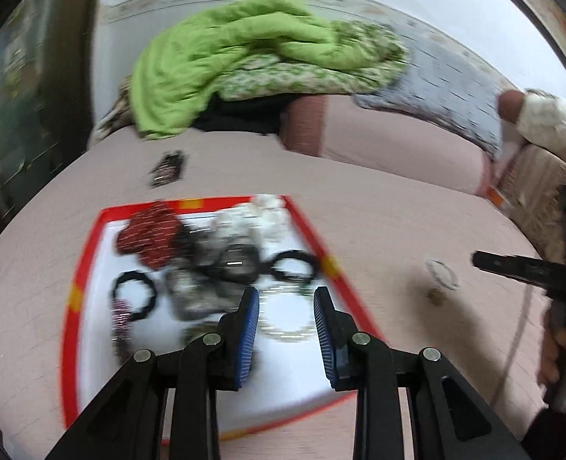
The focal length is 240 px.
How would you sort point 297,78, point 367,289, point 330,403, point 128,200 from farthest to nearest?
point 297,78 → point 128,200 → point 367,289 → point 330,403

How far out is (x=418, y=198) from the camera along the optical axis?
50.1 centimetres

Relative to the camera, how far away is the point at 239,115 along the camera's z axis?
58.4 cm

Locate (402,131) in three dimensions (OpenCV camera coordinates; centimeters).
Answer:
(34.7, -28.9, 57.8)

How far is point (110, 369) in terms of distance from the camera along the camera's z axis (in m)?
0.126

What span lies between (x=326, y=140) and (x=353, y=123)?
0.299ft

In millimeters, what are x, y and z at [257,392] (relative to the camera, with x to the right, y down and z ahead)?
(-20, 122, 146)

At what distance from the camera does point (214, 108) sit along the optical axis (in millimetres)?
569

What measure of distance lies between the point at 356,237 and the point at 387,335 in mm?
159

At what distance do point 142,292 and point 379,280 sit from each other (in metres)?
0.268

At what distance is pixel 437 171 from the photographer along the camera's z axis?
0.620 metres

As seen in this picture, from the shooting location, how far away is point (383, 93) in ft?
1.782

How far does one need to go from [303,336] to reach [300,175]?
0.349m

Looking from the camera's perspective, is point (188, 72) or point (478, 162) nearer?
point (188, 72)

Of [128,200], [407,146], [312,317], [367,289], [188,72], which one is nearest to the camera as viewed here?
[312,317]

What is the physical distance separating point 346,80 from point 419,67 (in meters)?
0.268

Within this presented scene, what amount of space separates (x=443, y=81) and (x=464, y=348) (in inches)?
30.74

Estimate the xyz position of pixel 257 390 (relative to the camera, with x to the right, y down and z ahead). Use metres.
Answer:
(-0.020, 0.121, 0.147)

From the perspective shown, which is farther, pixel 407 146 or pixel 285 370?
pixel 407 146

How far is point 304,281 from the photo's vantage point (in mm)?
236

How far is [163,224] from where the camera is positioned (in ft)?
0.745

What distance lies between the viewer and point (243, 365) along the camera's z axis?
2.82 inches

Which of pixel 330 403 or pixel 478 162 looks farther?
pixel 478 162
